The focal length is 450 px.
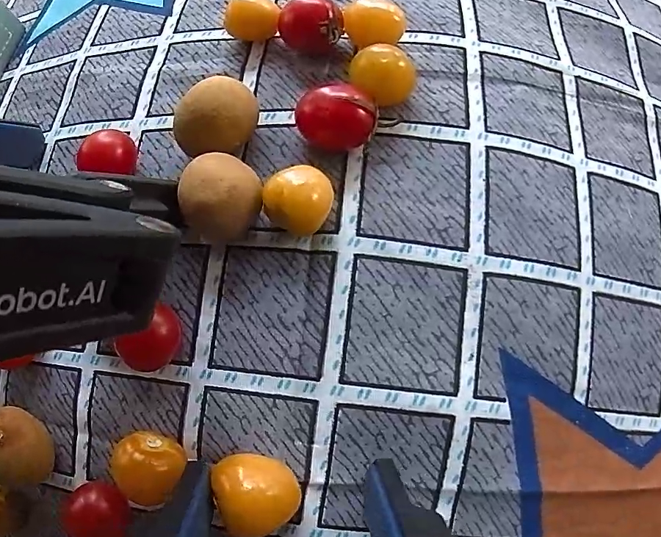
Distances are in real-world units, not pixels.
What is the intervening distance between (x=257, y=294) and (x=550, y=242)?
0.091 m

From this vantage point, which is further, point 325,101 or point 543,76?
point 543,76

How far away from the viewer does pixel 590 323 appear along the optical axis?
0.410 feet

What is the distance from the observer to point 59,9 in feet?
0.559

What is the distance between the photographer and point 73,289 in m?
0.061

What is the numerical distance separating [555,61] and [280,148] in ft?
0.366

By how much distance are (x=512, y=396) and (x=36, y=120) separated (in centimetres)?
20.2

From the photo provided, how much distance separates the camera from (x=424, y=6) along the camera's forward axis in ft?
0.504

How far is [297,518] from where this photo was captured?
11.3 centimetres

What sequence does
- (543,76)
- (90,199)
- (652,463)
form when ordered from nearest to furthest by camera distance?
(90,199), (652,463), (543,76)

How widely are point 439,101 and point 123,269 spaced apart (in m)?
0.117

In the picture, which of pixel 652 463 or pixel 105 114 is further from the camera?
pixel 105 114

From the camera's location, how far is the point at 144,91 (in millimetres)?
150

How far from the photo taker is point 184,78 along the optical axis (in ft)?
0.493

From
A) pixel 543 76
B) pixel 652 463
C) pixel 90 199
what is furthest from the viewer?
pixel 543 76

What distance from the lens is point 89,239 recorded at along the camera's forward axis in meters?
0.061

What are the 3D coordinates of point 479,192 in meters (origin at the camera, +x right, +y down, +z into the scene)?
(0.046, -0.025, 0.135)

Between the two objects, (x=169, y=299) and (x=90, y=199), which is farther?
(x=169, y=299)

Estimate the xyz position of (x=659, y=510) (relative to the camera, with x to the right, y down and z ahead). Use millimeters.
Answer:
(116, 73, 108)

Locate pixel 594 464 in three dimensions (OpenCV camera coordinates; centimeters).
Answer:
(8.4, 5.5, 11.3)

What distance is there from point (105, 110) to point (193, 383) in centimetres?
10.8

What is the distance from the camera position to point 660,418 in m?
0.116

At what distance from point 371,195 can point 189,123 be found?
0.058 meters
